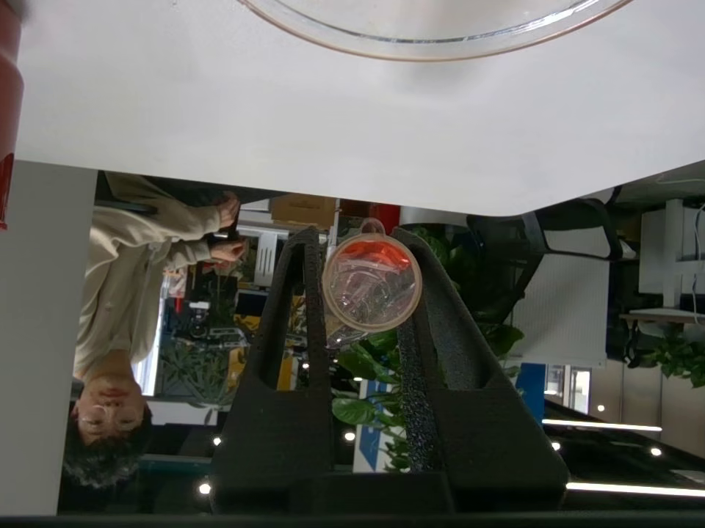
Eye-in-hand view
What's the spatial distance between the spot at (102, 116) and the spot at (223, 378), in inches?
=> Roughly 142.6 inches
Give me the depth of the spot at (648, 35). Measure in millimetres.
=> Roughly 177 millimetres
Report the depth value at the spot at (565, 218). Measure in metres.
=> Roughly 2.059 metres
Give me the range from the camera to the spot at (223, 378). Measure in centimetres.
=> Roughly 368.2 centimetres
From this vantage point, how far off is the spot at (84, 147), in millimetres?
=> Roughly 390 millimetres
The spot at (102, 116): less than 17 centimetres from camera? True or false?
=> False
